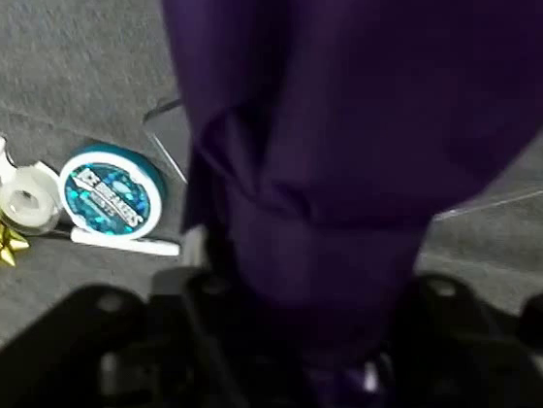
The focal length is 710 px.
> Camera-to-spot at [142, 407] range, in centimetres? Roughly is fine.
About 12 cm
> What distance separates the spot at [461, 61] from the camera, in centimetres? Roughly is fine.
About 13 cm
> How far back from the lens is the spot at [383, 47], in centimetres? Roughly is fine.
About 12 cm
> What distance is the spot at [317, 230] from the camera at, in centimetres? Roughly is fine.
About 13 cm
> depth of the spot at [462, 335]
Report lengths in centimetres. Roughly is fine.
About 12 cm
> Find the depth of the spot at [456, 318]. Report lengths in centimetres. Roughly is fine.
About 13 cm
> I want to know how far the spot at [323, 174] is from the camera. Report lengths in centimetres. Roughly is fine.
About 13 cm
